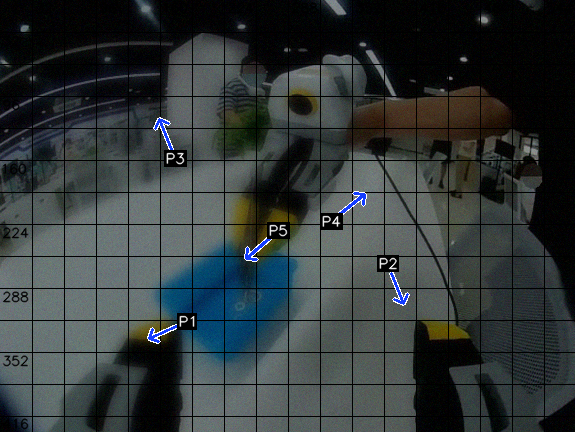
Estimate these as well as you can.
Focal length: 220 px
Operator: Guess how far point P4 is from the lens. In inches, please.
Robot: The distance between the lens and point P4 is 29 inches.
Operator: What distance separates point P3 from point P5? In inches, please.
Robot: The Euclidean distance from point P3 to point P5 measures 215 inches.
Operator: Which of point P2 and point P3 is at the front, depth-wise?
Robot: Between point P2 and point P3, the one closer to the camera is point P2.
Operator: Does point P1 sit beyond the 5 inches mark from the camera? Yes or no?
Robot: no
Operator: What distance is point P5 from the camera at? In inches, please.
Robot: Point P5 sits 7 inches from the camera.
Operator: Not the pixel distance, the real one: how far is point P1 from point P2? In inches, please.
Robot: Point P2 lies at a distance from point P1 of about 13 inches.
